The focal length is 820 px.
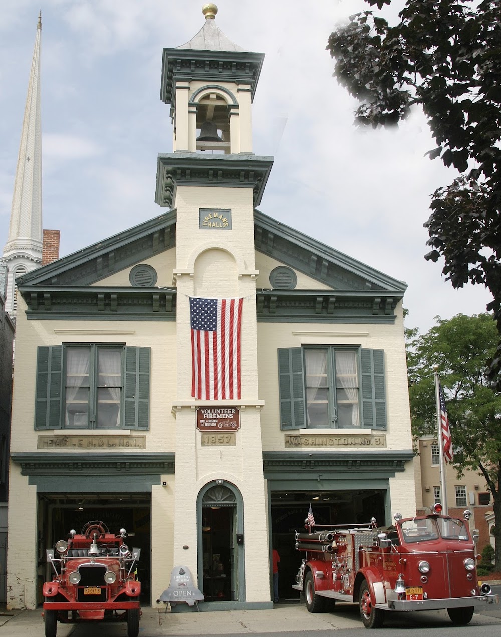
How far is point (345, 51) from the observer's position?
29.9 ft

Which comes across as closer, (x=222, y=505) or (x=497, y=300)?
(x=497, y=300)

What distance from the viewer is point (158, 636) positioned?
1540 cm

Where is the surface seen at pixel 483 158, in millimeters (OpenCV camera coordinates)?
(2444, -1680, 8586)

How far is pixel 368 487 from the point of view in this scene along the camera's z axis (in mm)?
22453

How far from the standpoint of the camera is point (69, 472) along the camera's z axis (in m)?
21.3

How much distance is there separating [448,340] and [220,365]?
57.2ft

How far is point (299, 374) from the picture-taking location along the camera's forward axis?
22.6 m

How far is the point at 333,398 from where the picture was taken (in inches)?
890

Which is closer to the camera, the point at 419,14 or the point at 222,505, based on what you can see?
the point at 419,14

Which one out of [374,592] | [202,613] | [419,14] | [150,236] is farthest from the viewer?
[150,236]

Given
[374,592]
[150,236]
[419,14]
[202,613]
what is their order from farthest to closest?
[150,236], [202,613], [374,592], [419,14]

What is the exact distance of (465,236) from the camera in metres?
9.27

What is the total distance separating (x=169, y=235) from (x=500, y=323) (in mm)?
15010

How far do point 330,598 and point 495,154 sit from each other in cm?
1251

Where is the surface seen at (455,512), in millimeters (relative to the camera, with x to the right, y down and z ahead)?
(14217, 13503, 56906)

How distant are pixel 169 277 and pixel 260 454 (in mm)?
5678

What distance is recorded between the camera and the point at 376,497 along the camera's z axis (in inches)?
925

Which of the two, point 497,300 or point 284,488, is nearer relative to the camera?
point 497,300

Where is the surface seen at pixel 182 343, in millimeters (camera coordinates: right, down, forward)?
(-1773, 641, 21391)

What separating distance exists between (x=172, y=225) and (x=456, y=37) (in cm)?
1496

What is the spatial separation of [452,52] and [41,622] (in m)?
14.4

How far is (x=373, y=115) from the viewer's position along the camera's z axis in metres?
8.93
